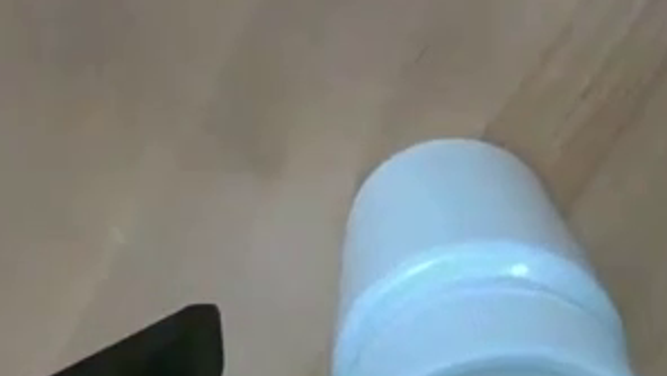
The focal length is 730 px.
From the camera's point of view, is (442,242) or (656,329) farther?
(656,329)

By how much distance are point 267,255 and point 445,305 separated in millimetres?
68

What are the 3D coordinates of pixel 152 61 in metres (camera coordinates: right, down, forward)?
(-0.031, -0.022, 0.132)

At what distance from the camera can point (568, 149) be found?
0.433 ft

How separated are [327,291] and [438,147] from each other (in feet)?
0.122

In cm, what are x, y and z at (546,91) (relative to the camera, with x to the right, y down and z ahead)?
(3.8, -1.7, 12.9)

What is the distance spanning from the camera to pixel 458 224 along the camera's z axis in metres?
0.094

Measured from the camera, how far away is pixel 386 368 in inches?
2.97

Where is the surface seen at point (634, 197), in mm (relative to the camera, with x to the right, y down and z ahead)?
(57, 2, 134)

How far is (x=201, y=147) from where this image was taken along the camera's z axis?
0.136 m

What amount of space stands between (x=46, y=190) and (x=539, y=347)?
0.339 feet

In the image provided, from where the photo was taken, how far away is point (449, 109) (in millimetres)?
131

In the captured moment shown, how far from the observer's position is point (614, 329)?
0.082m

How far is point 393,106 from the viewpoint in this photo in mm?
131

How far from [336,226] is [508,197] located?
4.2 cm

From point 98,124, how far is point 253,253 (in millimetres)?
36

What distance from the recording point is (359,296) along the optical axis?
0.091m

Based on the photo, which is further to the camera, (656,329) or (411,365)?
(656,329)

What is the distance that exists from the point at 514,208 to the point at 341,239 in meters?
0.046

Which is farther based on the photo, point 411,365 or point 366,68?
point 366,68

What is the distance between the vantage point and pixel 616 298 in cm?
14.1
